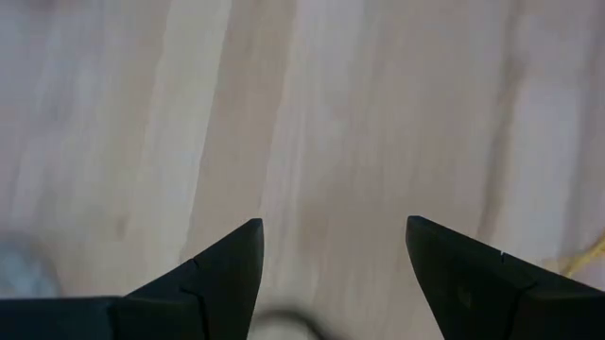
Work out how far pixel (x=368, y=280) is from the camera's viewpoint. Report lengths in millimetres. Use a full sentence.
By my estimate, pixel (x=368, y=280) is 195 millimeters from the camera.

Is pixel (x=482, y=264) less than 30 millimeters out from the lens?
no

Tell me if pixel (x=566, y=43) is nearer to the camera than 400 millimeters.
yes

